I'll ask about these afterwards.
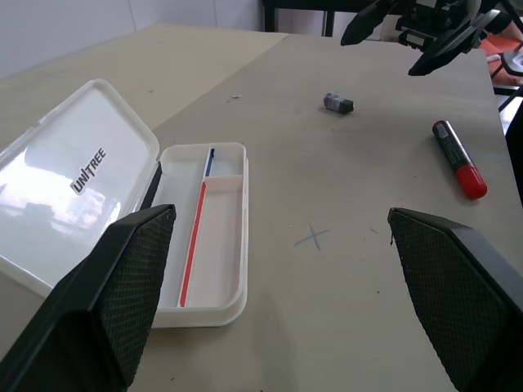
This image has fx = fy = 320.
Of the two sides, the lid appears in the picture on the left.
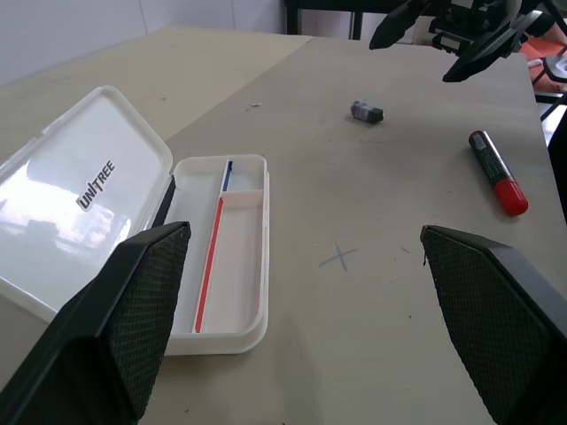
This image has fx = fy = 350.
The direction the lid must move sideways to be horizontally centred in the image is right.
